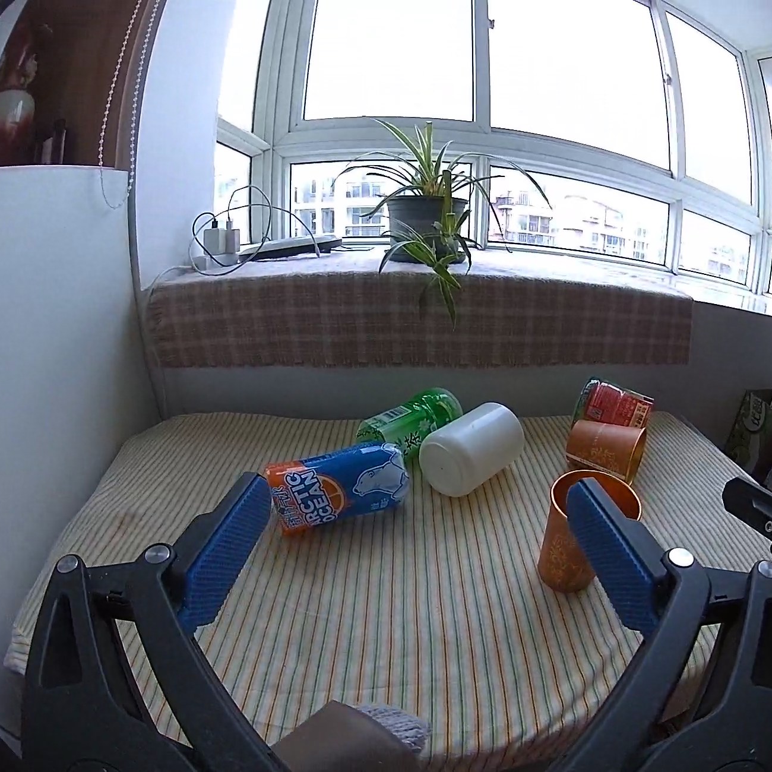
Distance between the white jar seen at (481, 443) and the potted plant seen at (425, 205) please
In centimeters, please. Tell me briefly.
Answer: About 38.5 centimeters, straight-line.
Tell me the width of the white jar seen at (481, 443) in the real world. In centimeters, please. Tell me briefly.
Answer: Somewhere near 6.6 centimeters.
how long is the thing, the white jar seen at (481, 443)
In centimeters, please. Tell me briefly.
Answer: Around 11.5 centimeters, longest side.
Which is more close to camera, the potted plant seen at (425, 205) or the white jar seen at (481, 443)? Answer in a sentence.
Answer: I'd say the white jar.
